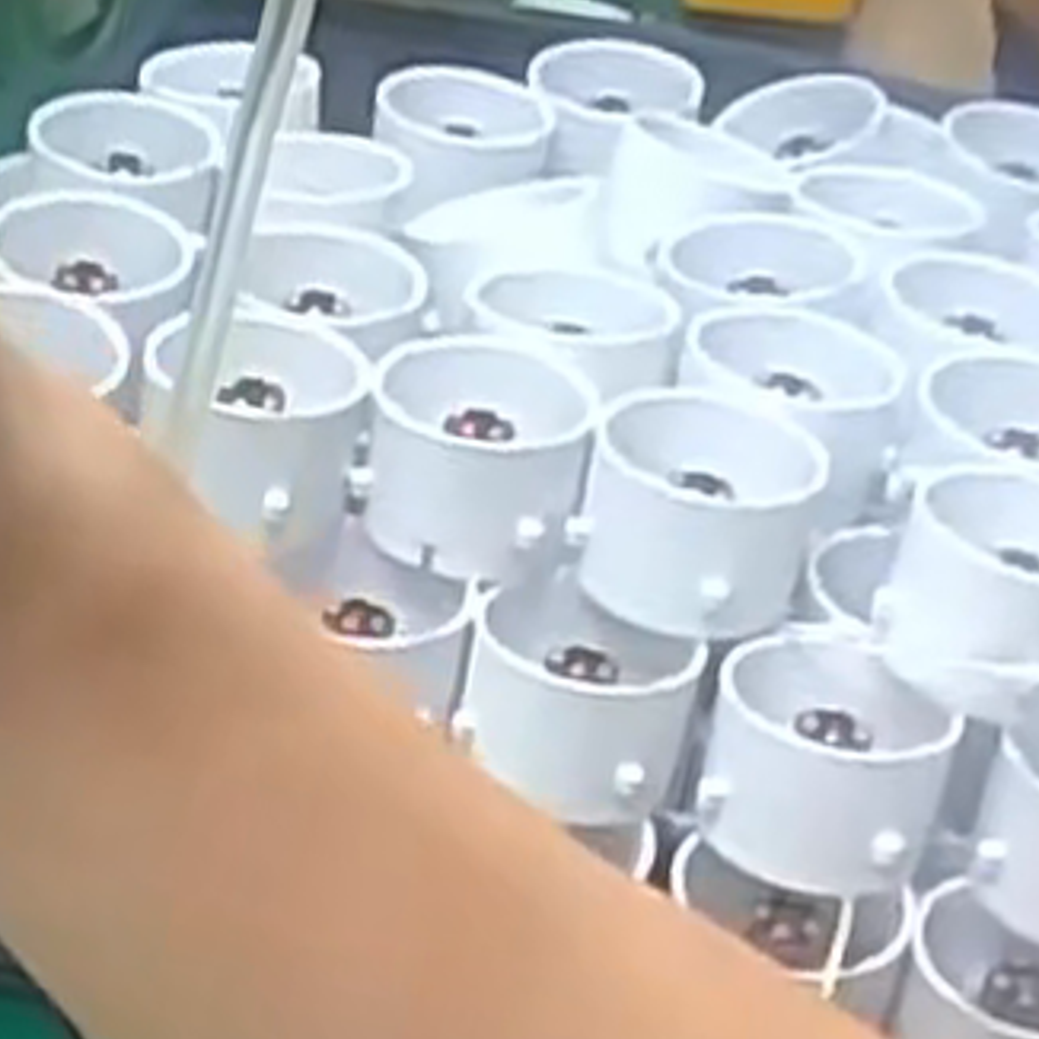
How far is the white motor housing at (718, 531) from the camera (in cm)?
51.2
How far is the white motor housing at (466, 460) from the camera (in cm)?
52.4
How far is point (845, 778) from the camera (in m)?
0.48
